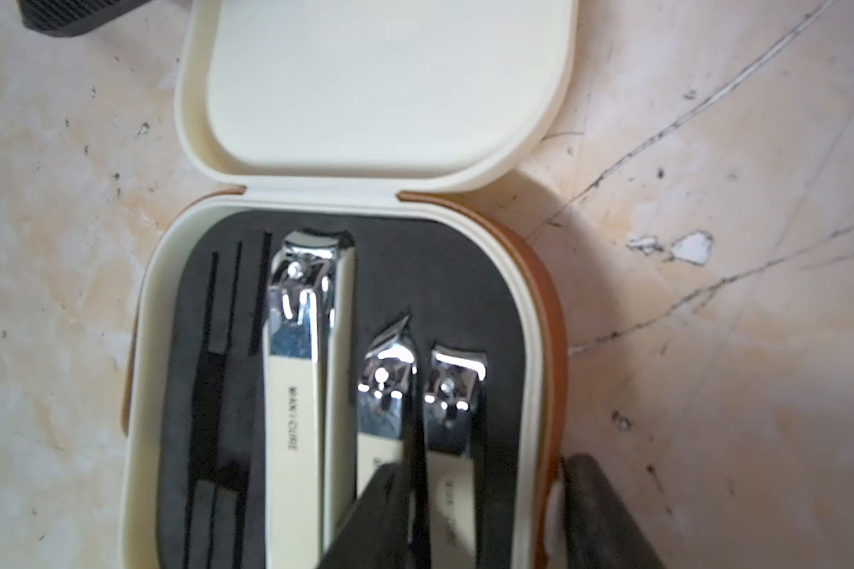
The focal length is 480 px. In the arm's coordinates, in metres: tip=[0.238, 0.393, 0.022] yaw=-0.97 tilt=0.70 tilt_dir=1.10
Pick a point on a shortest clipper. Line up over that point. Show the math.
Shortest clipper: pixel (455, 401)
Where the gripper would land: (476, 504)
Offset right in the picture ≈ 0.000 m
Offset up in the picture ≈ 0.021 m
Picture right, in the arm's axes = (cos(yaw), sin(yaw)) = (cos(-0.97), sin(-0.97)) = (0.565, -0.825)
Picture up, in the arm's axes = (-sin(yaw), cos(yaw)) = (0.825, 0.565)
Move = offset right · picture right + offset up · picture up = 0.000 · (0.565, -0.825) + 0.021 · (0.825, 0.565) = (0.017, 0.012) m
Target = tip + move = (0.238, 0.393) + (0.017, 0.012) = (0.255, 0.405) m
Distance to move = √(0.017² + 0.012²) = 0.021 m
Lined up to begin with (within 0.02 m)? 0.021 ≥ 0.02, so no
